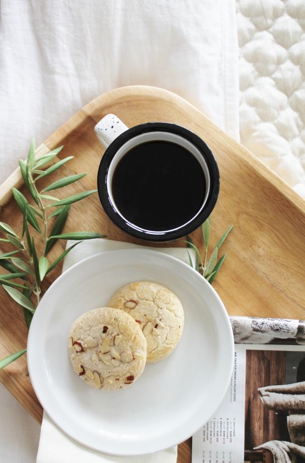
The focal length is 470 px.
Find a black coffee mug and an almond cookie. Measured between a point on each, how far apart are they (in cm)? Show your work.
Black coffee mug: pixel (155, 179), depth ≈ 39.1 cm
Almond cookie: pixel (107, 348), depth ≈ 39.6 cm
Gap in the image plane ≈ 14.7 cm
Depth gap = 39.6 - 39.1 = 0.5 cm
Distance = sqrt(gap in the image plane^2 + depth gap^2) = sqrt(14.7^2 + 0.5^2) = 14.7 cm
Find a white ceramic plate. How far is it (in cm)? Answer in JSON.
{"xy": [159, 382], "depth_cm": 41.5}
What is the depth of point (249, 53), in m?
0.49
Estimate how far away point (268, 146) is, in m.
0.49
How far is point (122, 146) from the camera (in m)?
0.39
